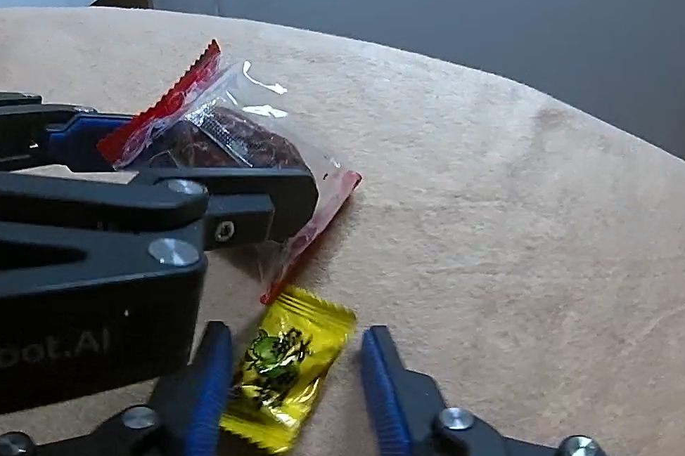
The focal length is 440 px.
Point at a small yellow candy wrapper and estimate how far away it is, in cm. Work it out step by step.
Pixel: (302, 336)
Edges: (245, 348), (319, 386)
Size in the image = sqrt((319 - 245)^2 + (386 - 348)^2) = 83 px
Real size ≈ 2.4 cm
Depth = focal length * real size / size in the image = 440 * 2.4 / 83 = 12.7 cm
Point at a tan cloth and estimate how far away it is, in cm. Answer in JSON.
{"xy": [571, 279], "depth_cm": 13.6}
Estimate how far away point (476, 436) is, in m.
0.072
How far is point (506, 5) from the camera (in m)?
0.482
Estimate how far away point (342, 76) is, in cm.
20.2
